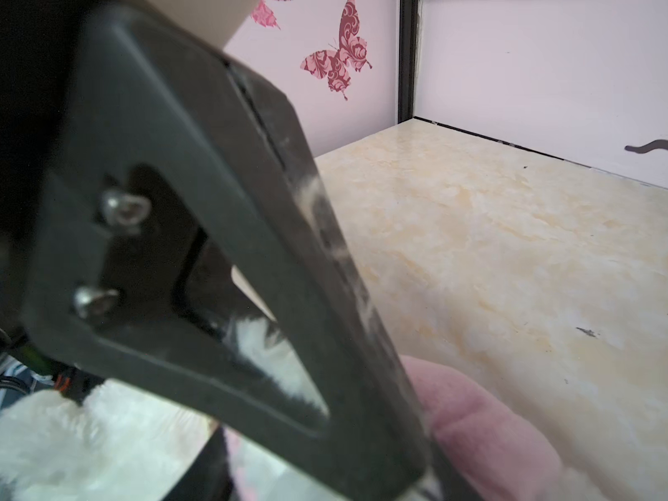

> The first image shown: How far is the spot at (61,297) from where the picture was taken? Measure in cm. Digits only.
5.1
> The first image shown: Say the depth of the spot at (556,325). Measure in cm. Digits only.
28.7
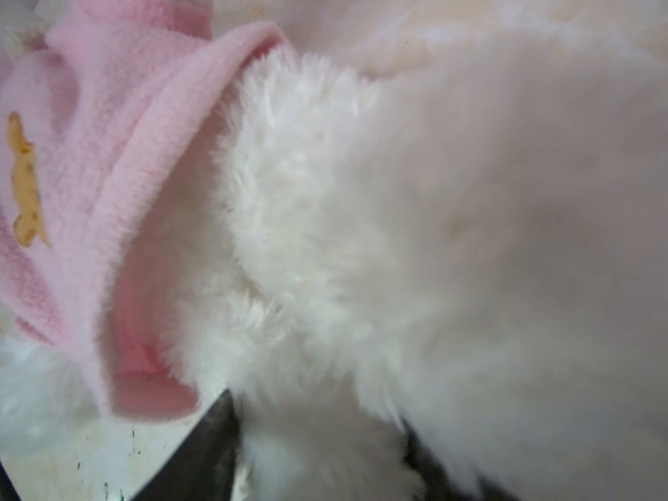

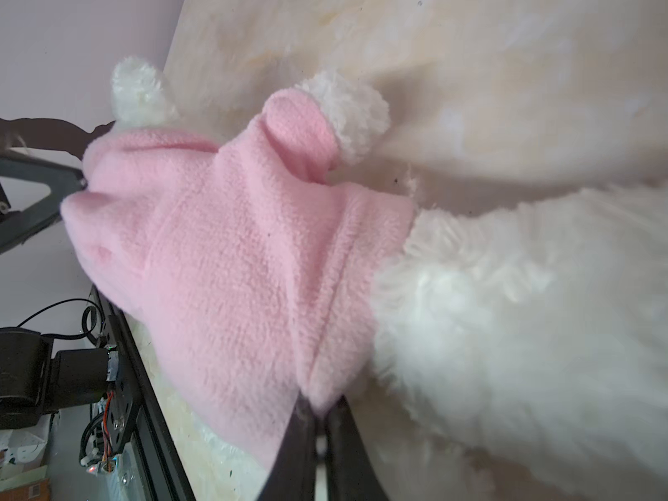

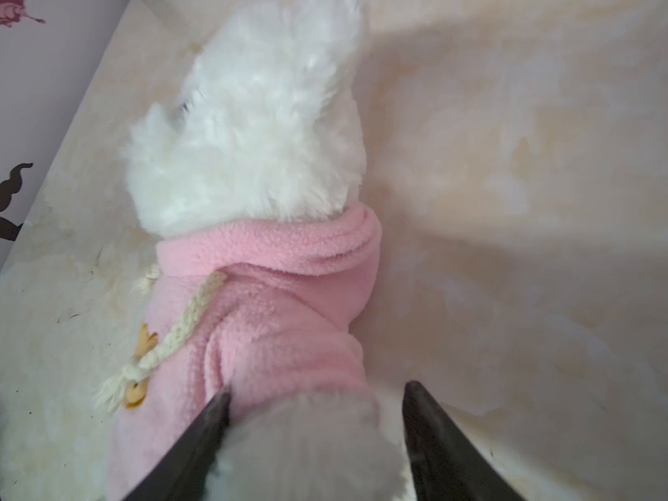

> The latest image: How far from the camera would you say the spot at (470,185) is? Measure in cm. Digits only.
16.1
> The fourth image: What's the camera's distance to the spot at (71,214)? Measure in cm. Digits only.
37.7
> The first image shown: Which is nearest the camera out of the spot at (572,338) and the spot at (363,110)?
spot at (572,338)
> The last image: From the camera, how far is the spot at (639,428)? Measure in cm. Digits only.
11.7
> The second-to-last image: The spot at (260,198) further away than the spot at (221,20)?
no
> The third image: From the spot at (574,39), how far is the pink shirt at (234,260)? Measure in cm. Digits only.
14.8
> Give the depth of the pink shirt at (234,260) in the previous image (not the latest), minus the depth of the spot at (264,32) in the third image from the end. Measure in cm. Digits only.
2.3
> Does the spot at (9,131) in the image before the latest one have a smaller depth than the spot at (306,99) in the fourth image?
no
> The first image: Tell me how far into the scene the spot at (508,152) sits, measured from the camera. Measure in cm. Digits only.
54.0
